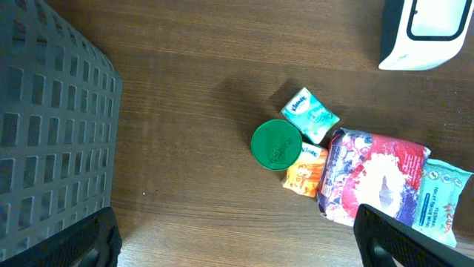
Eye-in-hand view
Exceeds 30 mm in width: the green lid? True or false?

true

